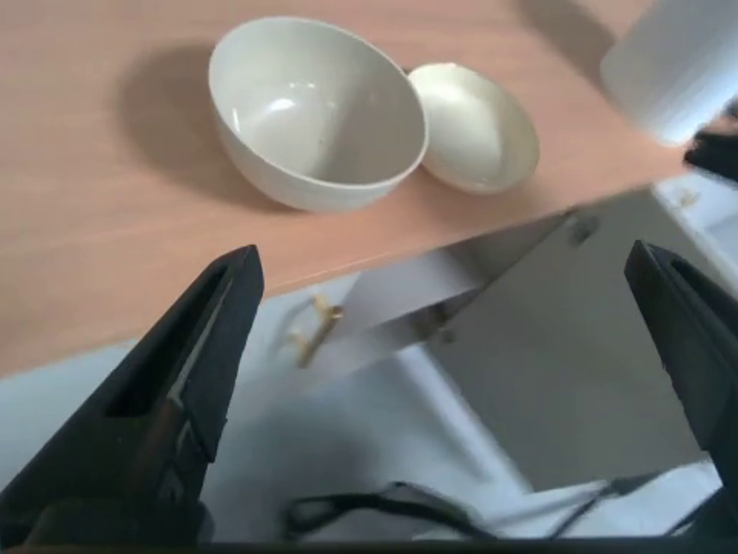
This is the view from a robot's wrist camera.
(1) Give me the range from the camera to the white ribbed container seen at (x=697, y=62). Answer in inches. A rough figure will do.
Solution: approximately 20 inches
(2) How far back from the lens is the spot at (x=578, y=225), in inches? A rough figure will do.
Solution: approximately 26 inches
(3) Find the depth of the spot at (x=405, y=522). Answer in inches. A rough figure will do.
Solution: approximately 30 inches
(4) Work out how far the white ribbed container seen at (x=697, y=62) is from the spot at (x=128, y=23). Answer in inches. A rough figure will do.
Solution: approximately 21 inches
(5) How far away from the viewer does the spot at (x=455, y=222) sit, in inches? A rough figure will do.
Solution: approximately 15 inches
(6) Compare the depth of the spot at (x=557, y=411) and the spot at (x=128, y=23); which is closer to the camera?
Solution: the spot at (x=128, y=23)
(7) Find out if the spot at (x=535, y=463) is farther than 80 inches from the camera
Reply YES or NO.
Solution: NO
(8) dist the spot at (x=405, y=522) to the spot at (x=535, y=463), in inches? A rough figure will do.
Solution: approximately 12 inches
